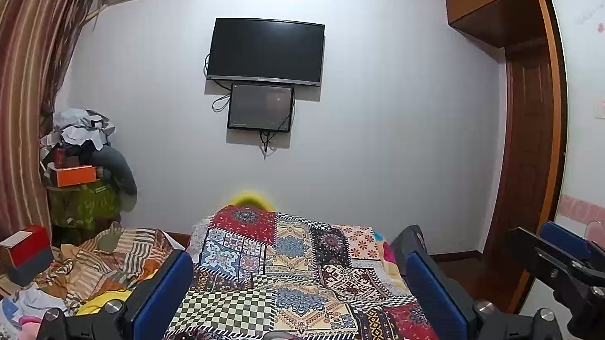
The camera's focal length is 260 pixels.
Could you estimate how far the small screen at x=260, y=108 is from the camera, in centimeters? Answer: 153.5 cm.
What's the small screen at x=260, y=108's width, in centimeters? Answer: 38.5 cm.
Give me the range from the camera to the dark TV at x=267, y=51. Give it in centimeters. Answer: 147.7 cm.
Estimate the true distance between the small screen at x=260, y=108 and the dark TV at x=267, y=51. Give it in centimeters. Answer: 37.4 cm.
